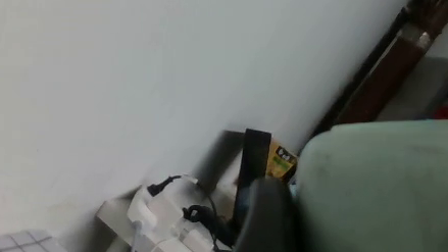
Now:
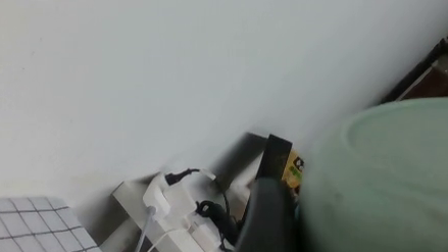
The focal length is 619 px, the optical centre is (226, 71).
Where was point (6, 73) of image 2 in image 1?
out of view
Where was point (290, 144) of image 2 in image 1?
[269, 134]
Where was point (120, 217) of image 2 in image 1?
[108, 238]
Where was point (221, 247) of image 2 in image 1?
[215, 249]
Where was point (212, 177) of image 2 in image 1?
[195, 180]
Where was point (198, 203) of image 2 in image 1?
[185, 209]
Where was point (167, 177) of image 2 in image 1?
[150, 188]
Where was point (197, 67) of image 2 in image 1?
[160, 76]
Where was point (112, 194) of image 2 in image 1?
[96, 215]
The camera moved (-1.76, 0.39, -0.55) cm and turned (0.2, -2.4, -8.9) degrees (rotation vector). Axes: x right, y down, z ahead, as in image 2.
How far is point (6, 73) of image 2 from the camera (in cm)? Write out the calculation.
Match in image 1: out of view, so can't triangulate
Estimated depth ≈ 67.3 cm
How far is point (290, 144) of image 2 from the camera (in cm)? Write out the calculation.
Match in image 1: (269, 134)
Lens distortion: small
With the camera's turn undone = (269, 134) rotated by (-0.2, 2.4, 8.9) degrees = (285, 144)
Disparity in x = 285 − 290 = -5 px, too small to triangulate
Estimated depth ≈ 202.1 cm
